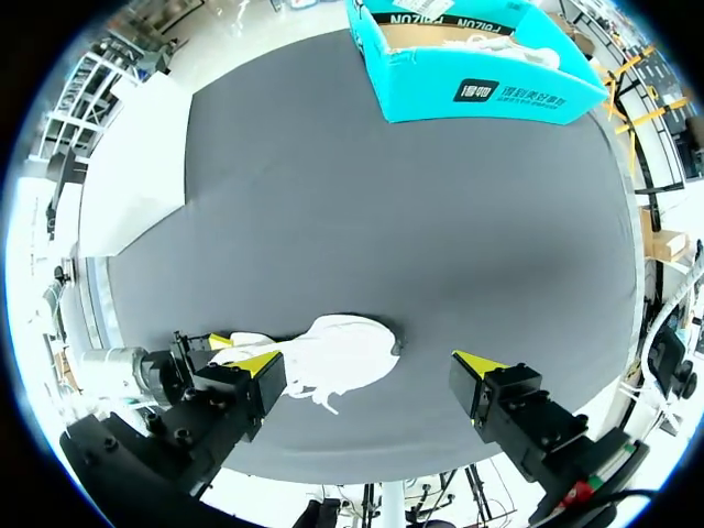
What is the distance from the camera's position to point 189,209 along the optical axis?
0.32 meters

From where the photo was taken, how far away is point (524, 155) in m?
0.29

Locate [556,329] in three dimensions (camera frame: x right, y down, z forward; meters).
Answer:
(0.343, 0.108, 0.311)

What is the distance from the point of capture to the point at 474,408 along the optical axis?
0.08m

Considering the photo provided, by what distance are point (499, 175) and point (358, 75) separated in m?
0.29

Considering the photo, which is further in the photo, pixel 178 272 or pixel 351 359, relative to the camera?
pixel 178 272

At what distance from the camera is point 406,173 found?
30.4 cm

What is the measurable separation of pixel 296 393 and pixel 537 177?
0.50 m

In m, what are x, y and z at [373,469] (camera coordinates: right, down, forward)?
(0.010, 0.411, 0.348)

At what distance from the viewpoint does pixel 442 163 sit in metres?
0.30

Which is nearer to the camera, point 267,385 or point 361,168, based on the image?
point 267,385

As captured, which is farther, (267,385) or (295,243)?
(295,243)

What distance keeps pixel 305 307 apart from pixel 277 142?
26.4 cm

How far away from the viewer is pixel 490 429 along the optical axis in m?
0.06

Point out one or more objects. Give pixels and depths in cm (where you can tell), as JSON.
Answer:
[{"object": "sneaker", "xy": [340, 363], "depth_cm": 25.7}, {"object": "teal shoebox", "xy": [483, 66]}]

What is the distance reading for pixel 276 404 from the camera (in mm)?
344

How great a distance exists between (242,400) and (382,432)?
1.219 ft

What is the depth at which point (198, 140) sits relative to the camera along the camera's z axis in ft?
1.02
